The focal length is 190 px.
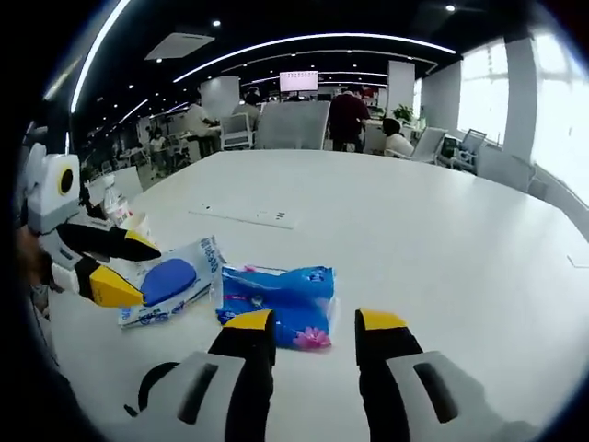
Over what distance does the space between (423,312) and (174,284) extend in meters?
0.35

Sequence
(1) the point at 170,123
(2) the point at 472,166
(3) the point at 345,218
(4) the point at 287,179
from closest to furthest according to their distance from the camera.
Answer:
(3) the point at 345,218 < (4) the point at 287,179 < (2) the point at 472,166 < (1) the point at 170,123

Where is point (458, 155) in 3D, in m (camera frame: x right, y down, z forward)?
(1.870, -0.902, 1.844)

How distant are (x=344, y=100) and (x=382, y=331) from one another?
282.7 cm

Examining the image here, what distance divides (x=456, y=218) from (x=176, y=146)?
5.38m

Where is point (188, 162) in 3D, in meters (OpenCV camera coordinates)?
(-3.004, -1.543, 3.870)

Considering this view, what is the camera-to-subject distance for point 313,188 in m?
0.52

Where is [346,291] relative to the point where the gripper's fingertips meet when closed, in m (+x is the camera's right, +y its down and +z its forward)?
(0.035, 0.032, 0.121)

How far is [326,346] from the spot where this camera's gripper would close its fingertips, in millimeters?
95

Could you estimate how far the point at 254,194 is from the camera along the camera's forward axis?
1.644ft

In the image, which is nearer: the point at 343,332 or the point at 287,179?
the point at 343,332

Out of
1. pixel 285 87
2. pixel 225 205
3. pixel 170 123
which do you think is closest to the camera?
pixel 225 205

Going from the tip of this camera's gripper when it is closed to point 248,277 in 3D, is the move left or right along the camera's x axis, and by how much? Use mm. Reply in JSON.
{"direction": "left", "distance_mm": 83}

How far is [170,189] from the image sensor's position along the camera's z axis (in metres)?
0.59

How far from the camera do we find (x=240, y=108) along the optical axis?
2798 mm

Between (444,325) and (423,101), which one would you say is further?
(423,101)

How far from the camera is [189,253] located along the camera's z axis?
28.6cm

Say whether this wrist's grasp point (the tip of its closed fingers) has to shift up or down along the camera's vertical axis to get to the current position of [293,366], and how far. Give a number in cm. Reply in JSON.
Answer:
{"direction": "down", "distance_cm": 9.1}

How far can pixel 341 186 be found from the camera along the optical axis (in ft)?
1.75

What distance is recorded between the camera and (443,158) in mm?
1946

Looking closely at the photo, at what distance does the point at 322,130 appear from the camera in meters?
0.95

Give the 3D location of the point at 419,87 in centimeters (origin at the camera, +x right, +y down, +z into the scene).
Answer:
(300.0, -388.6, 380.1)

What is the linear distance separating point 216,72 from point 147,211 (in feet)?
19.77

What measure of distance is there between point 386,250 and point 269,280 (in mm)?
207

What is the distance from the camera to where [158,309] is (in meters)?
0.20

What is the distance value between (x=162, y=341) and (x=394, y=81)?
5.92 meters

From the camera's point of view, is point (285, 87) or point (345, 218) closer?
point (345, 218)
